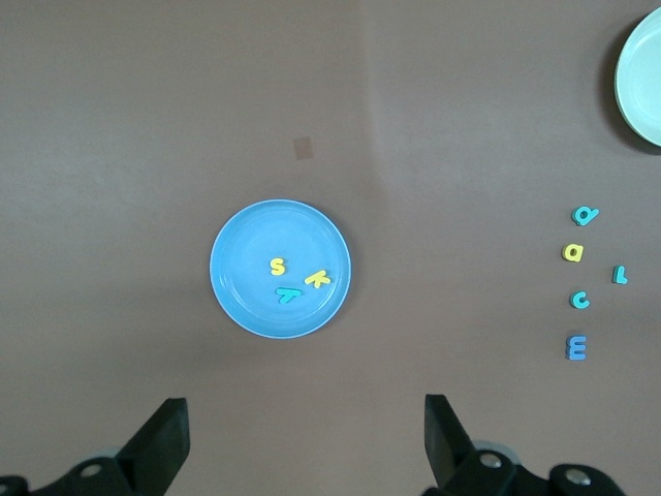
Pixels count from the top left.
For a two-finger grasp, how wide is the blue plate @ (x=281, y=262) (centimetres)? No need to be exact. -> 20
